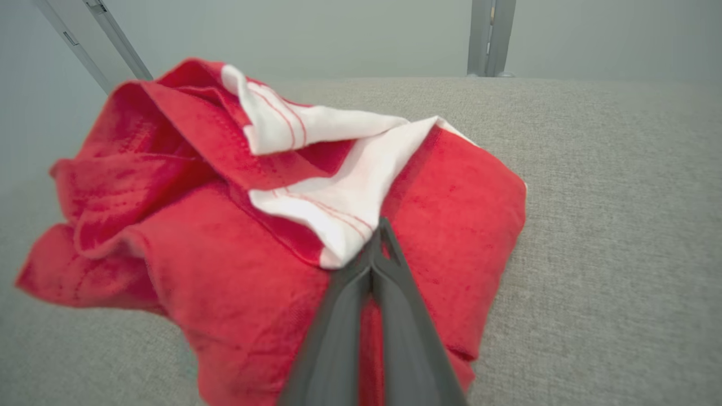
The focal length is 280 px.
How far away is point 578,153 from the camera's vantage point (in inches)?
7.22

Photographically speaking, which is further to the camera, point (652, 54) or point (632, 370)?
point (652, 54)

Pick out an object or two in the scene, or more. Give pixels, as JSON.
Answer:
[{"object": "garment", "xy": [225, 253]}]

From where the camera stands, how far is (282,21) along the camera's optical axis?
620 mm

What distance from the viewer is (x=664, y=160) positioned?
16.8 centimetres

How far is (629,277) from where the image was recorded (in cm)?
12.5

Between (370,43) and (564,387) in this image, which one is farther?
(370,43)

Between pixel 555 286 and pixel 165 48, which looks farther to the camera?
pixel 165 48

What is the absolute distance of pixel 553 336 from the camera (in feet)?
0.382

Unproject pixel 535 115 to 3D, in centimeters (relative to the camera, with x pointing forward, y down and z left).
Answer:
(22.3, -7.1, -14.2)

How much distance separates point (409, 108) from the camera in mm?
262

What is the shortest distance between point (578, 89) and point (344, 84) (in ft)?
0.798

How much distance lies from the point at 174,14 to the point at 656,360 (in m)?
1.000

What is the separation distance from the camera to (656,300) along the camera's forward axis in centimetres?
11.7

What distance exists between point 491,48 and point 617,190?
48.9 cm

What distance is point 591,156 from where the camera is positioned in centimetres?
18.0

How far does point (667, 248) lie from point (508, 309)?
8.8 cm

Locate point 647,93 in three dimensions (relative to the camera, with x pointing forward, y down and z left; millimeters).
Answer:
(229, -95, -250)
